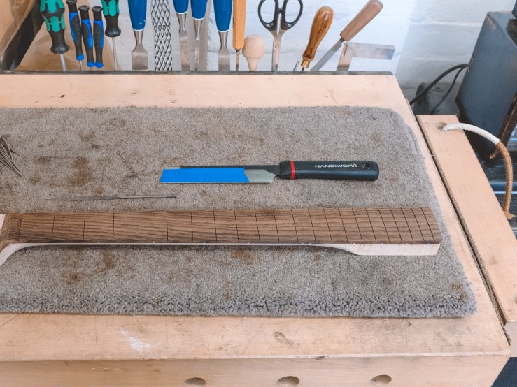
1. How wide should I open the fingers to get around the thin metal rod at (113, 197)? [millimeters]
About 3 mm across.
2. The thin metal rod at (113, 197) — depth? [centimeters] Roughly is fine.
Its depth is about 97 cm.
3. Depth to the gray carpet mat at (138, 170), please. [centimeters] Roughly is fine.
101 cm.
